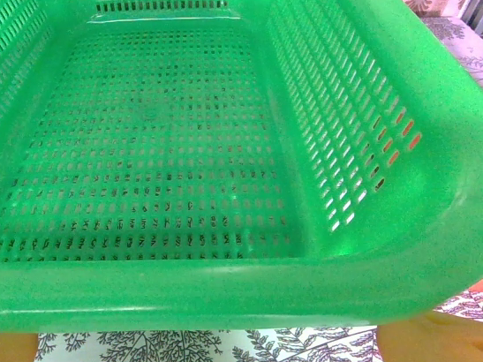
Prompt: How far forward until the jaws are level with the green basket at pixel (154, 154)?
1: 15.3 cm 2: 23.5 cm
Response: 1

Prompt: Estimate the left/right move needed to align the gripper with the green basket.
1: left 3.3 cm 2: right 3.3 cm
Response: 1

